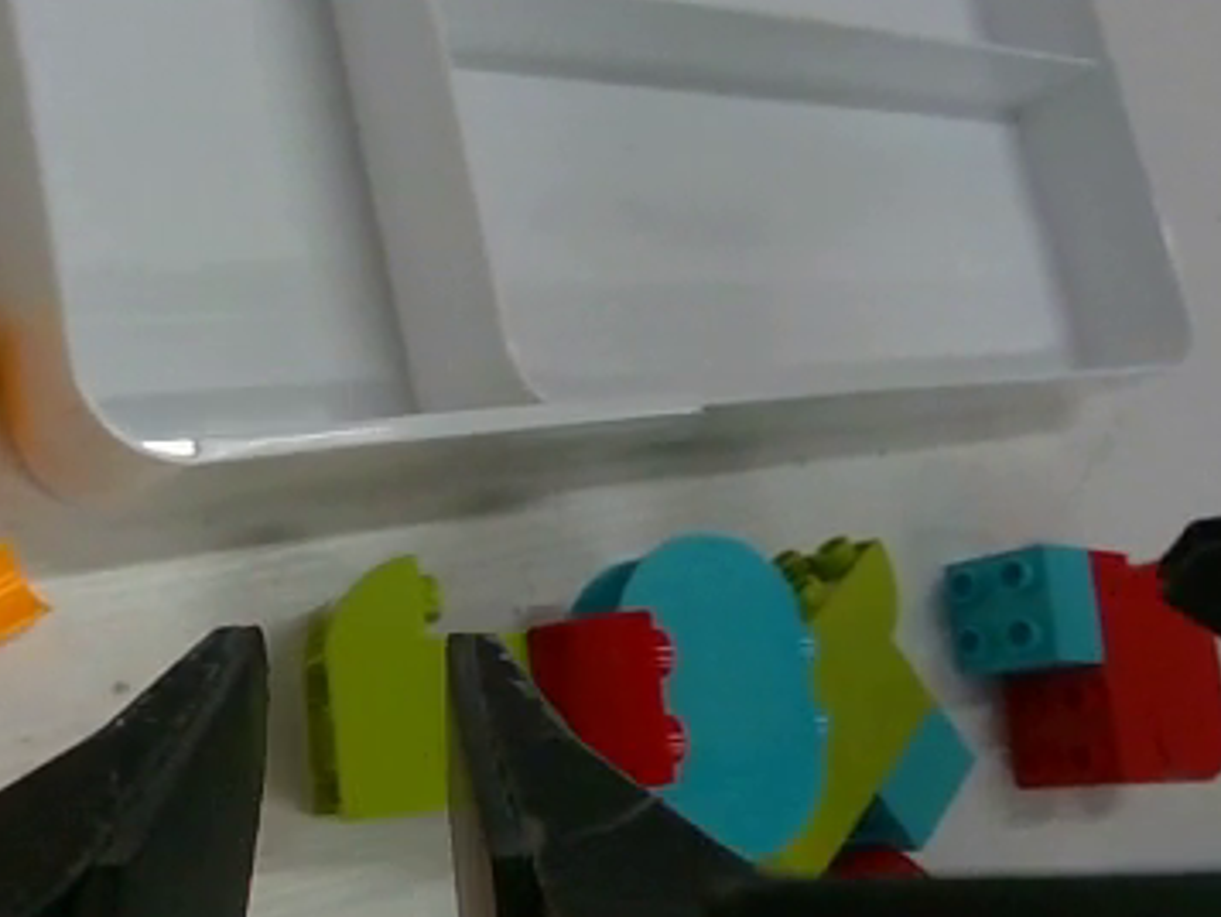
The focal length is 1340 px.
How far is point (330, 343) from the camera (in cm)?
29.0
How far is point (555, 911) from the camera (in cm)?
7.2
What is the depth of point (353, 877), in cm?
26.6
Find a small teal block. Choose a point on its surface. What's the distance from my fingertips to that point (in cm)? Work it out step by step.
Where the fingertips would meet: pixel (371, 661), depth: about 14.9 cm
Small teal block: pixel (1020, 607), depth: about 35.8 cm
Ahead = object depth - fingertip depth = 35.8 - 14.9 = 20.9 cm
Right of the fingertips: about 16.6 cm
Down from the fingertips: about 0.9 cm
Distance = sqrt(ahead^2 + right^2 + down^2) = sqrt(20.9^2 + 16.6^2 + 0.9^2) = 26.7 cm
